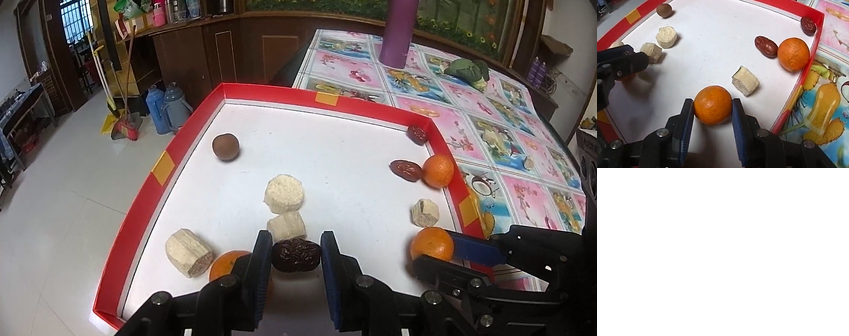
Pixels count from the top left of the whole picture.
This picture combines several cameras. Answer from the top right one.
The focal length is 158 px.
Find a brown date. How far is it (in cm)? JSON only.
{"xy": [766, 46], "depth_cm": 15.6}
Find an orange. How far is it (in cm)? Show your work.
Position in the image: (712, 105)
Opposite edges: (712, 85), (712, 125)
Size in the image = 125 − 85 = 40 px
Actual size ≈ 3.0 cm
Depth = focal length × actual size ÷ size in the image = 158 × 3.0 ÷ 40 = 11.8 cm
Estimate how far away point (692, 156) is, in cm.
11.2
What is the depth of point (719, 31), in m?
0.198
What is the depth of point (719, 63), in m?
0.166
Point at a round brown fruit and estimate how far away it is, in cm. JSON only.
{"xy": [664, 10], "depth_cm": 23.1}
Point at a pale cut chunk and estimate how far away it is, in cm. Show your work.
Position in the image: (745, 84)
Opposite edges: (735, 72), (754, 90)
Size in the image = √((754 − 735)² + (90 − 72)²) = 26 px
Actual size ≈ 2.3 cm
Depth = focal length × actual size ÷ size in the image = 158 × 2.3 ÷ 26 = 14.0 cm
